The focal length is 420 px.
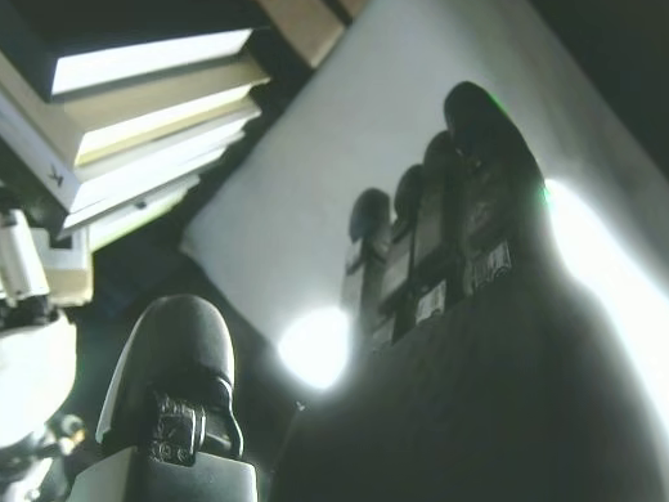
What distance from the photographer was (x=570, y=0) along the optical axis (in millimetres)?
370

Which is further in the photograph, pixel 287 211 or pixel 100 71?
pixel 287 211

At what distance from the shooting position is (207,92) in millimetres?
285

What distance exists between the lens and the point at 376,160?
41.3cm

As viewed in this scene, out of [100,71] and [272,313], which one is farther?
[272,313]

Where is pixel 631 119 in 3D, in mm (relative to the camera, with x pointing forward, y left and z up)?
(415, -306, 137)

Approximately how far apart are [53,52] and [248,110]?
0.158 metres

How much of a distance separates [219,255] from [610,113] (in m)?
0.507

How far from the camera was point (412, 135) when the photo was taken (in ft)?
1.254

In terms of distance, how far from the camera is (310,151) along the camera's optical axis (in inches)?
17.63

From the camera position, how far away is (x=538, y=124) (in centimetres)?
34.3

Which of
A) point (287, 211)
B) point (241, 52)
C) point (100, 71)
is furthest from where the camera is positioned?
point (287, 211)

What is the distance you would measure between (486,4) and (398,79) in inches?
3.37

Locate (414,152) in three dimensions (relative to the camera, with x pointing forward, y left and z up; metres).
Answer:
(0.389, -0.074, 0.090)

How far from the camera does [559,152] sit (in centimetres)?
34.7

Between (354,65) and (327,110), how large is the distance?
52mm

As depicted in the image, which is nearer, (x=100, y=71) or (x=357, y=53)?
(x=100, y=71)

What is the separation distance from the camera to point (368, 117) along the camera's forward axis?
0.394 m

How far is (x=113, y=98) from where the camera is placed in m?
0.242

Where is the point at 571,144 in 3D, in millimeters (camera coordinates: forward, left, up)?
(352, -205, 92)

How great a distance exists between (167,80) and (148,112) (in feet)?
0.099

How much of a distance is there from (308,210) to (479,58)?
0.237m

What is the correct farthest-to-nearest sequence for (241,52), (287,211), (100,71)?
(287,211), (241,52), (100,71)
